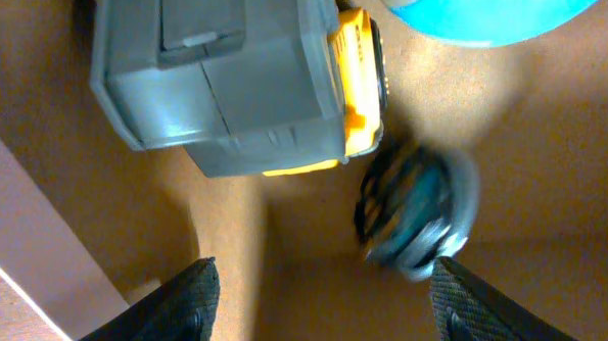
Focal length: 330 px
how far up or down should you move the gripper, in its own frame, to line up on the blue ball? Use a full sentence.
To line the gripper up with the blue ball in its own frame, it must move 7.0 centimeters up.

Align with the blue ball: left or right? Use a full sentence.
To line up with the blue ball, the gripper must shift right.

